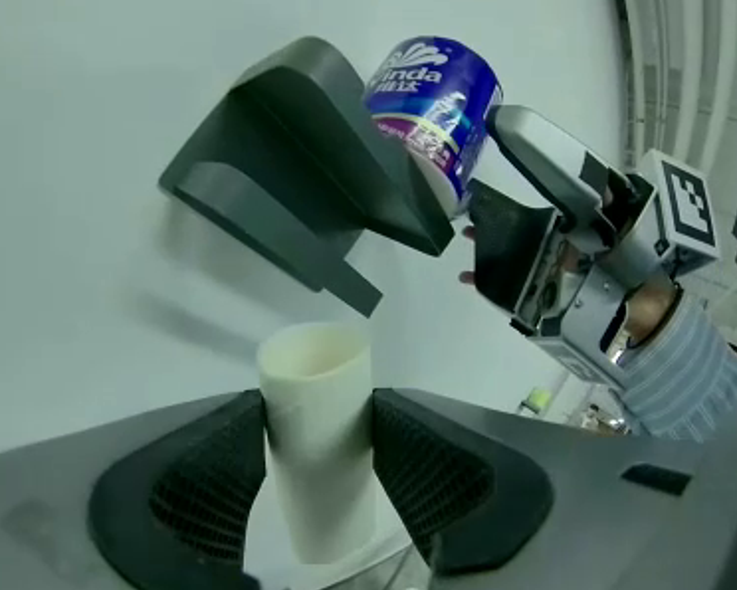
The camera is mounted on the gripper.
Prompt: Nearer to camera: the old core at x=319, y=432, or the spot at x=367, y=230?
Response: I'd say the old core at x=319, y=432.

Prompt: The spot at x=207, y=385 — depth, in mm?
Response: About 237 mm.

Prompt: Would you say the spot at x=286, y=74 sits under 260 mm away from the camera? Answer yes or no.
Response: yes

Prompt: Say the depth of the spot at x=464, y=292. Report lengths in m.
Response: The depth is 0.477 m.

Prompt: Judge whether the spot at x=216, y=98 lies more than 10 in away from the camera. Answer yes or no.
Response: no

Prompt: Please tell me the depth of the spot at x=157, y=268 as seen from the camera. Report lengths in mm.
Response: 169 mm from the camera.

